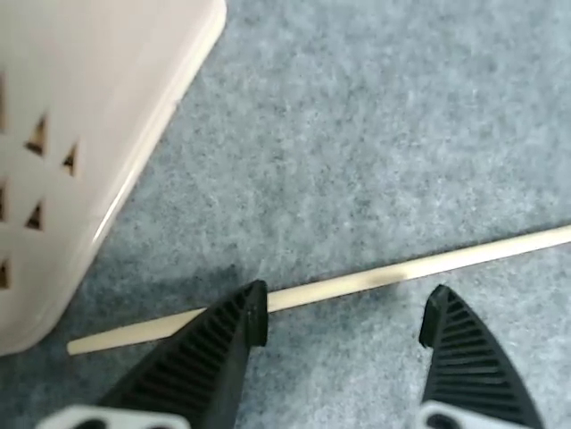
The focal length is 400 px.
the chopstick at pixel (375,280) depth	13 centimetres
